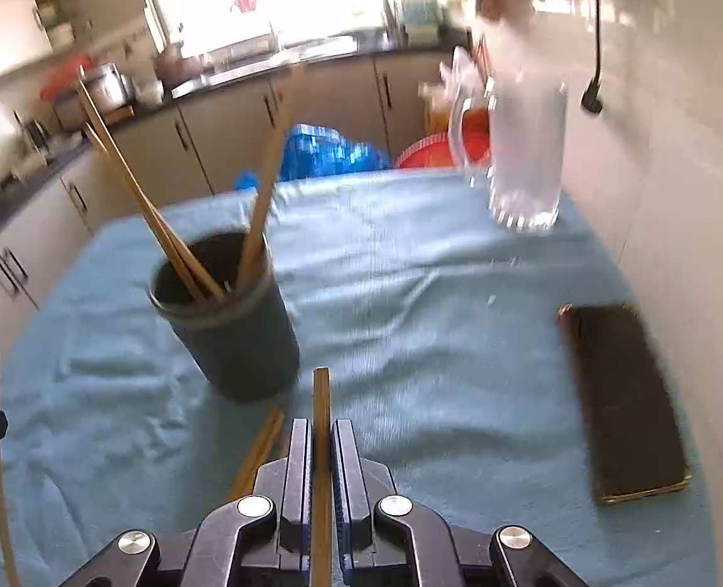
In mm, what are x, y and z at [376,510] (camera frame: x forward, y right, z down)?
(71, 4, 45)

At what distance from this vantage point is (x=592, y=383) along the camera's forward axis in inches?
9.23

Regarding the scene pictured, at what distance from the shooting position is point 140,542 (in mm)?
51

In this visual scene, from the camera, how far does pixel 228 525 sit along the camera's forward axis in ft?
0.20

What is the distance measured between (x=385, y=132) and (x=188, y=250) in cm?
123.9

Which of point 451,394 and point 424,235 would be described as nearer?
point 451,394

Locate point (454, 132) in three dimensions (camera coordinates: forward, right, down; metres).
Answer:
(0.381, 0.103, -0.173)

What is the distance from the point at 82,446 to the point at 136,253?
296 millimetres

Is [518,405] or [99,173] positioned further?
[99,173]

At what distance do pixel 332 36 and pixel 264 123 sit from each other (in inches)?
25.63

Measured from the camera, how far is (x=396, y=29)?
1421 millimetres

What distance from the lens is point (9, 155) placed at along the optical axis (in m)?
1.12

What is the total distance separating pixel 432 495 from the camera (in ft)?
0.67

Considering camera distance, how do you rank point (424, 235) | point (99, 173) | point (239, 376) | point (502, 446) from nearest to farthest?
point (502, 446) < point (239, 376) < point (424, 235) < point (99, 173)

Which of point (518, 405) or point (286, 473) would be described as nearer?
point (286, 473)

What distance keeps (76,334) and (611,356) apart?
0.53 metres

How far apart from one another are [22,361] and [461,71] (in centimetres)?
117.7

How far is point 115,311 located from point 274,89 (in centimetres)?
112.5

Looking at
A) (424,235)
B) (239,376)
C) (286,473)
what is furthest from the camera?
(424,235)

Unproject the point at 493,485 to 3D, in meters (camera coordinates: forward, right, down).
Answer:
(0.202, 0.083, 0.112)

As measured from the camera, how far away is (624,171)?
0.45m

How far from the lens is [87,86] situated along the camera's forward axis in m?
1.08

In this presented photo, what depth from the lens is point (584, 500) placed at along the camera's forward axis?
0.598 ft
